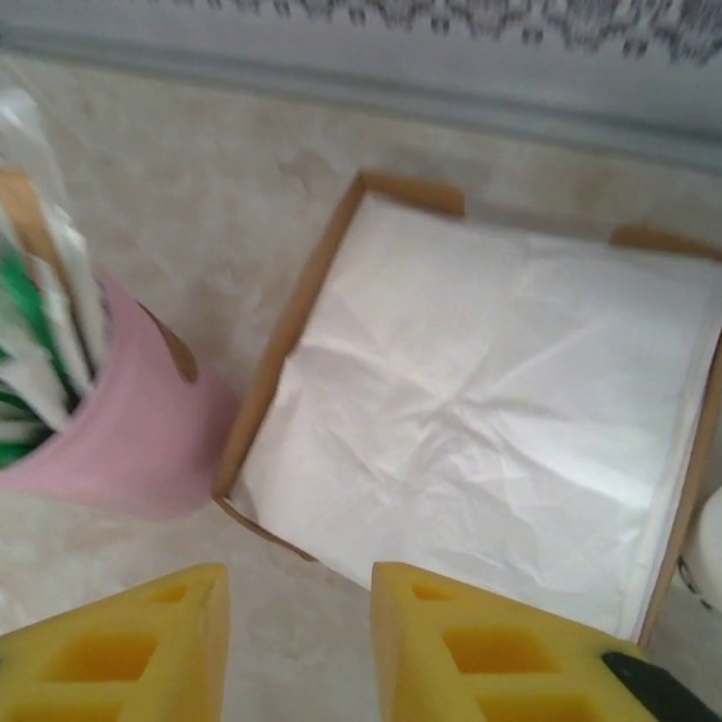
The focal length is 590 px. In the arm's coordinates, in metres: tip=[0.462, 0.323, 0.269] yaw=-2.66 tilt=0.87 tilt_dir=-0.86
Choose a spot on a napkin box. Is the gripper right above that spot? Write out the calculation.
Napkin box: at (492, 406)
Spot straight below the gripper: (416, 604)
Offset right in the image ≈ 0.048 m
Offset up in the image ≈ 0.091 m
Image right, in the arm's axes = (cos(yaw), sin(yaw)) = (cos(-2.66), sin(-2.66)) = (-0.886, -0.463)
Image up, in the arm's axes = (-sin(yaw), cos(yaw)) = (0.463, -0.886)
Move = offset right · image right + offset up · image up = 0.048 · (-0.886, -0.463) + 0.091 · (0.463, -0.886) = (0.000, -0.103) m
New position = tip + move = (0.462, 0.323) + (0.000, -0.103) = (0.462, 0.220) m
Distance to move = √(0.000² + (-0.103)²) = 0.103 m
Lined up (within 0.02 m)? 0.103 ≥ 0.02, so no
